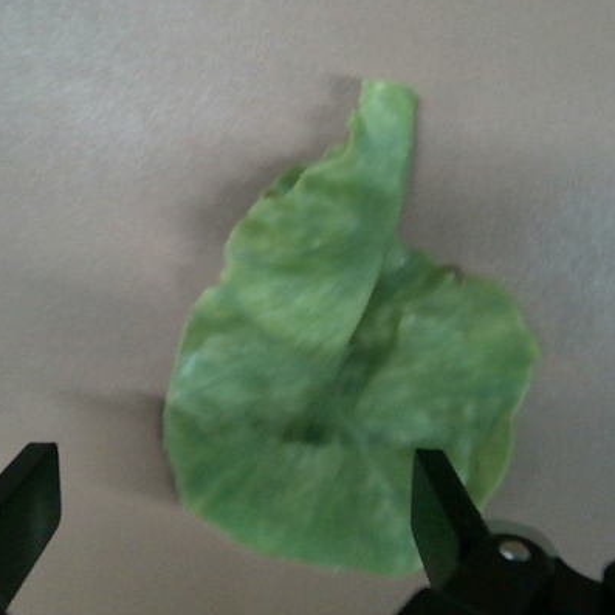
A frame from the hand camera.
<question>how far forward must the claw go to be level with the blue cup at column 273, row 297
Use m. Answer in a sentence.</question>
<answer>I don't see the blue cup anywhere in the frame.</answer>
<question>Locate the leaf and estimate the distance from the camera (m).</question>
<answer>column 347, row 367, 0.179 m</answer>
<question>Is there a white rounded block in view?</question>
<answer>nope</answer>
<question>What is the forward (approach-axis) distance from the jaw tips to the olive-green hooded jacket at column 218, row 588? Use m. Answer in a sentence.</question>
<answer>I don't see an olive-green hooded jacket.</answer>
